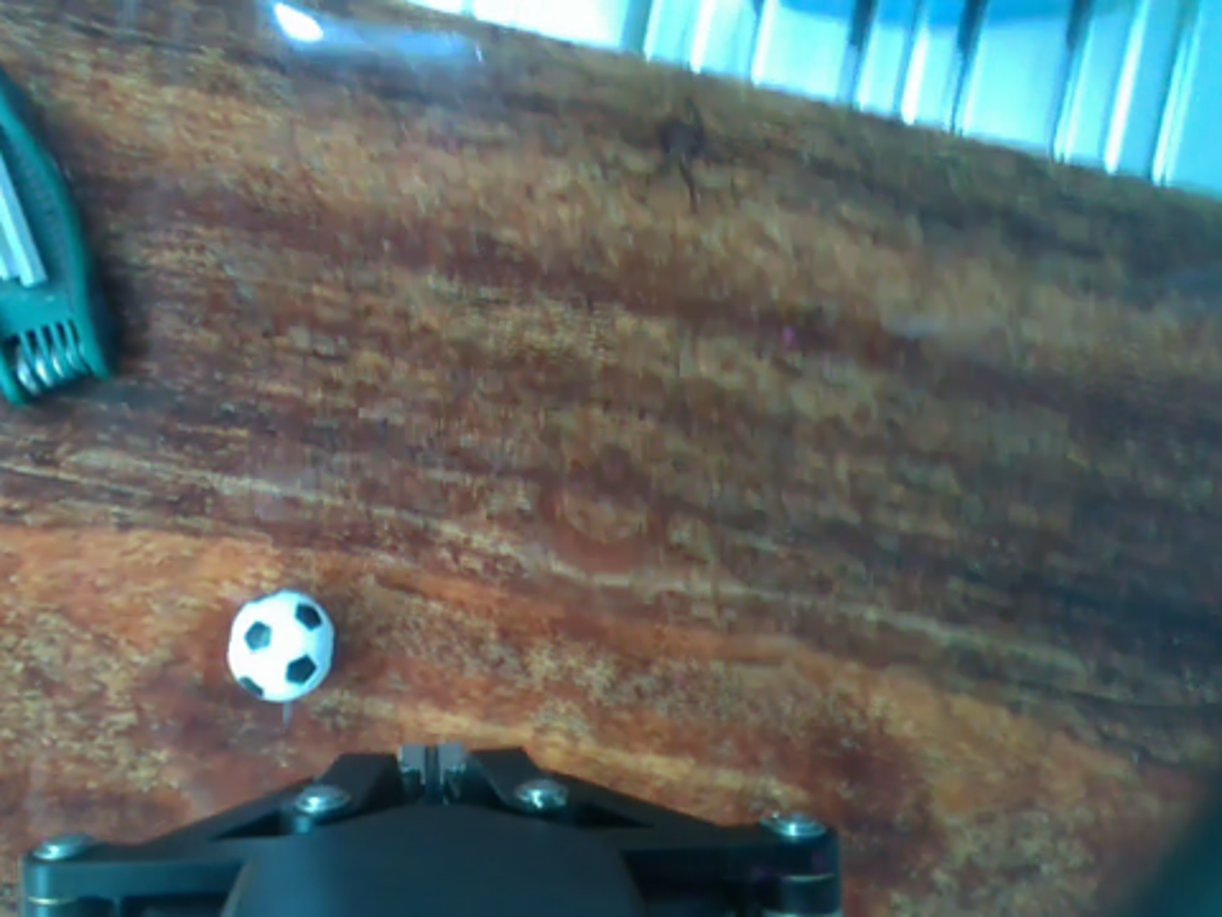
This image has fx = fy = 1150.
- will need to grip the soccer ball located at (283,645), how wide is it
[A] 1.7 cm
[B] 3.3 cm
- [B]
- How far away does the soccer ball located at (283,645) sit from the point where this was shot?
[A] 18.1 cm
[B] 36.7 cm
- [B]
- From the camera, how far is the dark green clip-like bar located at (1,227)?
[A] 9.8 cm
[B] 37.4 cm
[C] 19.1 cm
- [B]
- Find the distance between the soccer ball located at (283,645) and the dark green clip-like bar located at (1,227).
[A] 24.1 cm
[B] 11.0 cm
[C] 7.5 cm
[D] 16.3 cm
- [D]
